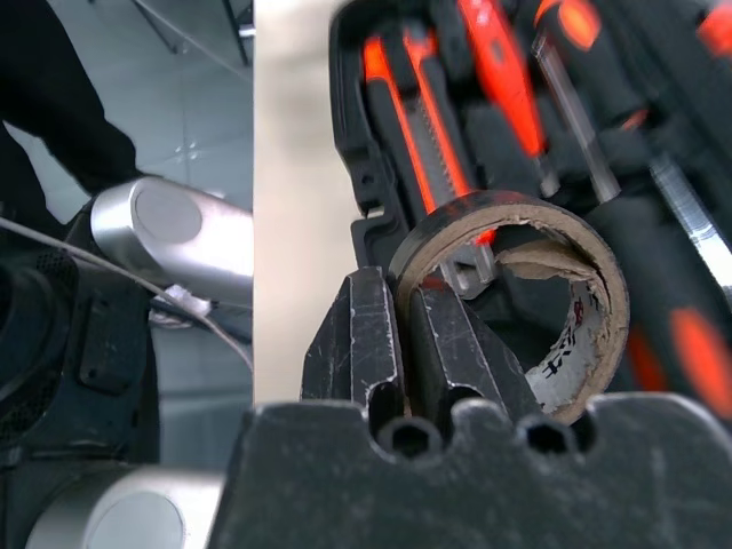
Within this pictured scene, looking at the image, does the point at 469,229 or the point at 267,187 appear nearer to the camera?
the point at 469,229

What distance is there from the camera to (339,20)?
21.7 centimetres

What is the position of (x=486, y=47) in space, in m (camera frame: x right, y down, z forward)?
(0.059, -0.103, 0.207)

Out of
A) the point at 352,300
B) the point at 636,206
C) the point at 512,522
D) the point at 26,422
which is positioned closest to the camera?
the point at 512,522

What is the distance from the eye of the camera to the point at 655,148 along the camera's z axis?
6.59 inches

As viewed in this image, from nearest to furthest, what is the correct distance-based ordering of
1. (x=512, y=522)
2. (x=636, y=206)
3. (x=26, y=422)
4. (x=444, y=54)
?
(x=512, y=522), (x=636, y=206), (x=444, y=54), (x=26, y=422)

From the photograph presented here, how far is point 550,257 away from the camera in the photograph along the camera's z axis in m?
0.088

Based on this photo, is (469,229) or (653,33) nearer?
(469,229)

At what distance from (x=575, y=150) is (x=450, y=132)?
0.163 ft

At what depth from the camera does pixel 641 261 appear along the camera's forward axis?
14.7cm

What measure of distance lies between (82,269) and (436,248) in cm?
32.1

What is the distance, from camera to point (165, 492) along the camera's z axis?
271 millimetres

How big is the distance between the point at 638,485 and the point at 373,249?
13.1 centimetres

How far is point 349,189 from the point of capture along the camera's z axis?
20.5 cm

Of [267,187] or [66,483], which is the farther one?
[66,483]

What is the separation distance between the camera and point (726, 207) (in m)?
0.154

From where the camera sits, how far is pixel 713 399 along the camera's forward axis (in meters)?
0.124

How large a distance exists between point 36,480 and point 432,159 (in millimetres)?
286

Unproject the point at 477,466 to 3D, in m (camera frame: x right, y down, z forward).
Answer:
(0.011, 0.018, 0.041)

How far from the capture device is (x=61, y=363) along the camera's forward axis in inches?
11.05

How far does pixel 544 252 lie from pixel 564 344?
0.037 meters

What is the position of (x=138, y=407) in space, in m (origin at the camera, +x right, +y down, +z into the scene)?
(-0.164, 0.102, 0.332)

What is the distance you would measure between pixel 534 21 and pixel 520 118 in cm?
6.3
